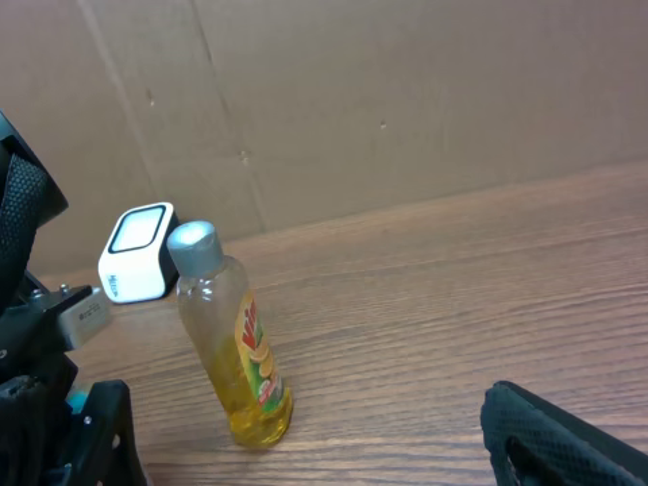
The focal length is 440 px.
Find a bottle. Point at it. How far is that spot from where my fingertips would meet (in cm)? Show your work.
Where the fingertips would meet: pixel (273, 402), depth ≈ 9.5 cm
Bottle: pixel (219, 316), depth ≈ 27.4 cm
Forward = object depth - fingertip depth = 27.4 - 9.5 = 17.9 cm
Right of the fingertips ≈ -3.4 cm
Down from the fingertips ≈ 1.2 cm
Straight-line distance = √(forward² + right² + down²) = √(17.9² + (-3.4)² + 1.2²) = 18.3 cm
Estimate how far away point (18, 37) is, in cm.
58.7
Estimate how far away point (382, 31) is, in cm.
52.0
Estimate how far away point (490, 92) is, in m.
0.531
